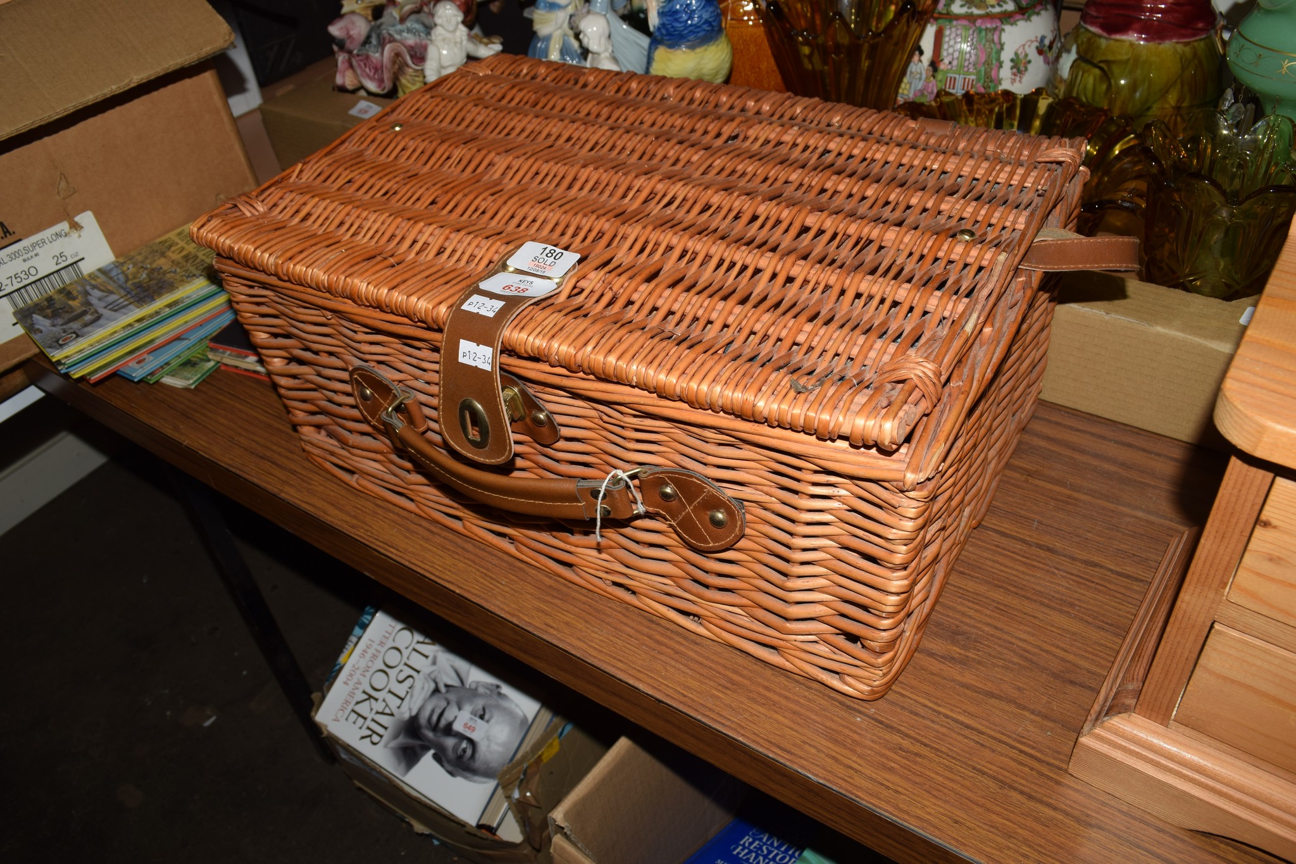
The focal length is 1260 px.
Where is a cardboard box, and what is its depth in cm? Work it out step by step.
Pixel: (1141, 354)
Opposite edges: (1053, 330), (1221, 375)
Apparent span = sqrt((1221 - 1053)**2 + (375 - 330)**2) = 174 px
Actual span ~ 11.0 cm
Distance from the camera = focal length * actual span / apparent span = 1260 * 11.0 / 174 = 79.7 cm
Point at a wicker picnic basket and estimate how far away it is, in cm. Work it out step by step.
Pixel: (672, 341)
Opposite edges: (193, 231), (1029, 399)
Apparent span = sqrt((1029 - 193)**2 + (399 - 231)**2) = 853 px
Actual span ~ 47.6 cm
Distance from the camera = focal length * actual span / apparent span = 1260 * 47.6 / 853 = 70.3 cm
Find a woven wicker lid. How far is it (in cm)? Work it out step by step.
Pixel: (679, 237)
Opposite edges: (206, 218), (1016, 263)
Apparent span = sqrt((1016 - 206)**2 + (263 - 218)**2) = 811 px
Actual span ~ 46.7 cm
Distance from the camera = focal length * actual span / apparent span = 1260 * 46.7 / 811 = 72.6 cm
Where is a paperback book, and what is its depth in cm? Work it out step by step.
Pixel: (432, 720)
Opposite edges: (343, 653), (520, 832)
Apparent span = sqrt((520 - 343)**2 + (832 - 653)**2) = 252 px
Actual span ~ 21.8 cm
Distance from the camera = focal length * actual span / apparent span = 1260 * 21.8 / 252 = 109.0 cm
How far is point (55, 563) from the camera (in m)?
1.45
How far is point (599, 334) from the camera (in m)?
0.65
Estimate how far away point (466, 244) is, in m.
0.74
